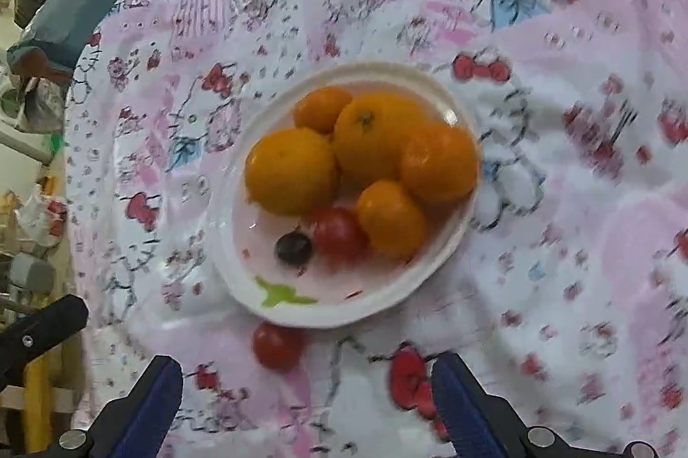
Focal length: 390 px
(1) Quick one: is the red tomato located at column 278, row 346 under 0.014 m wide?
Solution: No
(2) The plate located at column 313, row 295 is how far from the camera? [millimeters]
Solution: Roughly 242 mm from the viewpoint.
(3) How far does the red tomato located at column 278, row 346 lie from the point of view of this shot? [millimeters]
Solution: Maybe 235 mm.
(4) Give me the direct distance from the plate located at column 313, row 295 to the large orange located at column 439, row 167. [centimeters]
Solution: Estimated: 11.0 cm.
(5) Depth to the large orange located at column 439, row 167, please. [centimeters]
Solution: Maybe 17.9 cm.
